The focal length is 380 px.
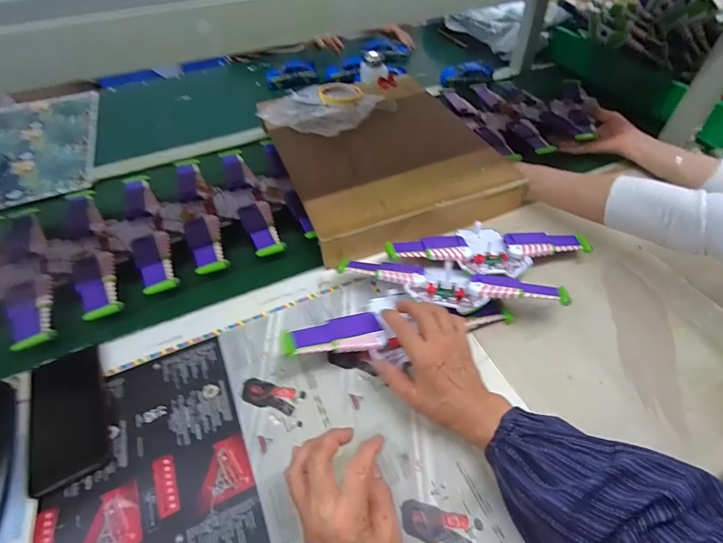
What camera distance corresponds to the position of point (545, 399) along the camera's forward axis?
43.0 cm

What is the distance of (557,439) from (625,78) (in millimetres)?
902

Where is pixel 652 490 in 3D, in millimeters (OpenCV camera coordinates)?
(225, 168, 286)

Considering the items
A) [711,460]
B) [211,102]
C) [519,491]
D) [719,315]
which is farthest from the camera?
[211,102]

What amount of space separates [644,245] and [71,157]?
1.05 m

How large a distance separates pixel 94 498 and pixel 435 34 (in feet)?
4.44

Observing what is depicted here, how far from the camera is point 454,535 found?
35.2 cm

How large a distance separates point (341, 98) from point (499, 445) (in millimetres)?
688

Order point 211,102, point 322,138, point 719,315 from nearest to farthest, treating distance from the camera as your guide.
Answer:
point 719,315
point 322,138
point 211,102

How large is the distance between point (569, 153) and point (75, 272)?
0.88 m

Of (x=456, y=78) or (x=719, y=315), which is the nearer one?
(x=719, y=315)

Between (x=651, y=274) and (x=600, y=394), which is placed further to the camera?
(x=651, y=274)

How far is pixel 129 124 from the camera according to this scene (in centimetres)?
87.2

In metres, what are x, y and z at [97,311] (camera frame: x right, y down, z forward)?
(-0.342, 0.051, 0.505)

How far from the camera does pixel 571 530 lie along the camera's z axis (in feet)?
0.97

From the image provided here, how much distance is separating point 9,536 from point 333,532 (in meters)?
0.32

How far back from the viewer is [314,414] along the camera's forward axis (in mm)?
432

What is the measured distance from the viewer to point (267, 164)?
771 mm

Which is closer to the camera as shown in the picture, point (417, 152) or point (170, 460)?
point (170, 460)

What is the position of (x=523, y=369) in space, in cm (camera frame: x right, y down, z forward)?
(19.9, 11.9, 45.9)

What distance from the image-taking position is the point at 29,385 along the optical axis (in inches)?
18.02

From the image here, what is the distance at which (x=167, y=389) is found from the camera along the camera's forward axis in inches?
17.82

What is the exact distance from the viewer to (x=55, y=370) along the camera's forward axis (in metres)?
0.47
